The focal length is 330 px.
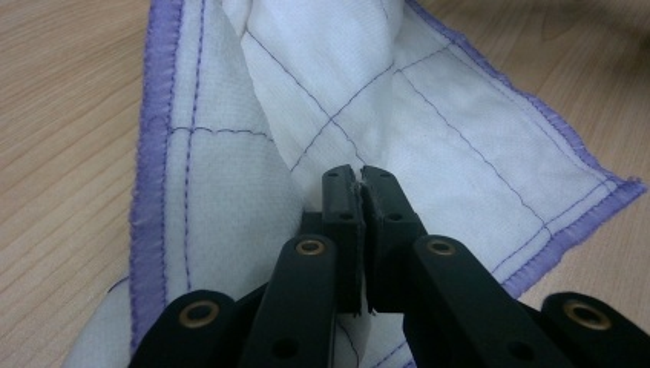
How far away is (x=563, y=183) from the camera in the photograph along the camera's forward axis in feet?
0.425

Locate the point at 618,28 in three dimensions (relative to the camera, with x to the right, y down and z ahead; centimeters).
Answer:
(15.8, -8.3, 17.7)

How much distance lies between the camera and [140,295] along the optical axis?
8.4 centimetres

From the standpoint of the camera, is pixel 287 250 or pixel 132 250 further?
pixel 132 250

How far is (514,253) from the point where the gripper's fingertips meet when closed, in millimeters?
58

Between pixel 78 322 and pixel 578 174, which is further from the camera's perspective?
pixel 578 174

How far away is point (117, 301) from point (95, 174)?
49 millimetres

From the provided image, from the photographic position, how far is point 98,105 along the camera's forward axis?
0.127 metres

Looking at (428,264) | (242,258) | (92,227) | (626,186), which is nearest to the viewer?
(428,264)

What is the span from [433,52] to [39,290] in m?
0.172

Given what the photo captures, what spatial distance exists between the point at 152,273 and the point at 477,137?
12.6cm

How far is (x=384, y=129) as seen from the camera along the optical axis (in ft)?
0.391

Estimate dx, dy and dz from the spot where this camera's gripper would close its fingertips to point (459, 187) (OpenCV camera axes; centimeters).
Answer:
(4.0, -0.5, 1.3)

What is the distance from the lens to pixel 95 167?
0.379 feet

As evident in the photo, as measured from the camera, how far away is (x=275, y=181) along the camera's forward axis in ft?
0.307

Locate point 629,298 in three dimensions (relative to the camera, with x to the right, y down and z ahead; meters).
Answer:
(0.102, 0.038, 0.110)

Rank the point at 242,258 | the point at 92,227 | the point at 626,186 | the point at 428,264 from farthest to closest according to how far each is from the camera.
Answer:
the point at 626,186 → the point at 92,227 → the point at 242,258 → the point at 428,264

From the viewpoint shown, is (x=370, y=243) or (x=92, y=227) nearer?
(x=370, y=243)

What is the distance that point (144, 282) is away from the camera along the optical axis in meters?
0.084

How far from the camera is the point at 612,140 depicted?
0.141 m

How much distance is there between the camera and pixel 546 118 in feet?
0.471

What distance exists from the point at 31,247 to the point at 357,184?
103mm

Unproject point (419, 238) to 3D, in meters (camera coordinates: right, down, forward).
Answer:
(0.021, 0.012, 0.073)

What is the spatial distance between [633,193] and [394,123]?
98 millimetres

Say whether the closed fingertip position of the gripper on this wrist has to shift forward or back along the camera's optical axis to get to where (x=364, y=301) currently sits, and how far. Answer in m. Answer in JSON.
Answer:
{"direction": "back", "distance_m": 0.029}

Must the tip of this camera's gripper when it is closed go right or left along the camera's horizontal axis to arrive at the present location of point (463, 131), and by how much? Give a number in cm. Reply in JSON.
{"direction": "right", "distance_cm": 4.7}

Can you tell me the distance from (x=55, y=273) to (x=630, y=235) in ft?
0.641
